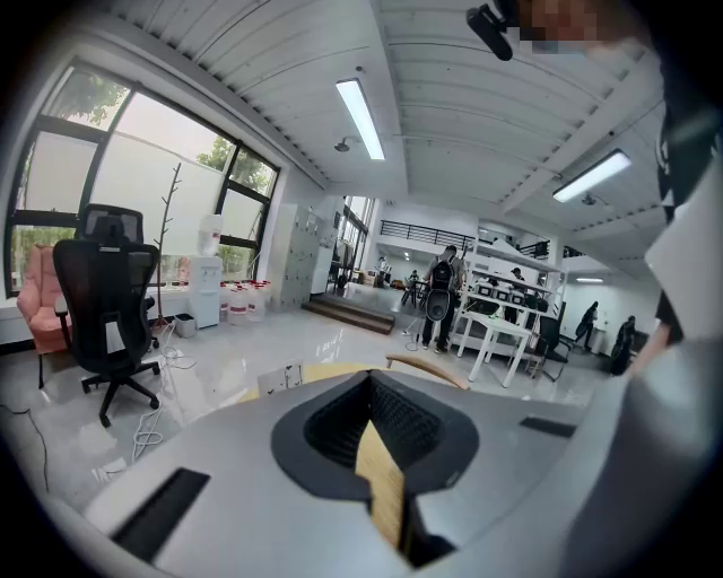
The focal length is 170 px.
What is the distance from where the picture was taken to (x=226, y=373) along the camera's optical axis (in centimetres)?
113.1

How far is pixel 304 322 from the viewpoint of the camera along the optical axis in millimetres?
2676

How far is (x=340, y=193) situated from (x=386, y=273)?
2.531 metres

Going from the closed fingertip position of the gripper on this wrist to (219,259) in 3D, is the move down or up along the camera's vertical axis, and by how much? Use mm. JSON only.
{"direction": "up", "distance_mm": 379}

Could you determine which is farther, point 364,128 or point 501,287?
point 501,287

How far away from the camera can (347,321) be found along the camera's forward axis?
10.238ft

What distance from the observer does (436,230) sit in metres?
4.410

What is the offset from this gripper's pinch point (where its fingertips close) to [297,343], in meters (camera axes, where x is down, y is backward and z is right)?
(0.657, -1.870, -0.851)

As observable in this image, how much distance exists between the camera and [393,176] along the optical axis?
287.1 centimetres

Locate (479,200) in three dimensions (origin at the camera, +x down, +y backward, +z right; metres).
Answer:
(-1.751, -2.846, 2.300)

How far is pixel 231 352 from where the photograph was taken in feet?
4.578

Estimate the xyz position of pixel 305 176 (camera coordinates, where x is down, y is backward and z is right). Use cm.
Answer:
(-227.2, -304.1, -123.0)

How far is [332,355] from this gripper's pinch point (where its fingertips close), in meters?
2.022

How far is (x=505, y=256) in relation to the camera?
270.8 centimetres

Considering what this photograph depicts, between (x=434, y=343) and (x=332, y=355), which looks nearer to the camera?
(x=332, y=355)

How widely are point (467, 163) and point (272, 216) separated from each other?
3.299 m

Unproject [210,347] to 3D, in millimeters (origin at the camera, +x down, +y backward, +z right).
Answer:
(622, -1342, -1591)

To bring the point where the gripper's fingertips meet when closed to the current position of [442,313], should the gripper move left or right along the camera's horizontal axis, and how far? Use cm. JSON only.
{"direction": "right", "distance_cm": 115.5}

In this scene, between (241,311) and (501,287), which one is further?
(501,287)

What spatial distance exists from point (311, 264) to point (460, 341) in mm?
3149

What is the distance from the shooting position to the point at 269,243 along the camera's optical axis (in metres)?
2.746

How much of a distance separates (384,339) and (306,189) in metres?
3.359

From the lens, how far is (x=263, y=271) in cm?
280.5

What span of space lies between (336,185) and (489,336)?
4187mm

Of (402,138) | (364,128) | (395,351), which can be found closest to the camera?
(364,128)

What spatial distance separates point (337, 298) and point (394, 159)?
2.927m

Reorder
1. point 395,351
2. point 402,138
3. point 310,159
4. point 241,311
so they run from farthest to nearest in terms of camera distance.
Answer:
point 310,159, point 395,351, point 241,311, point 402,138
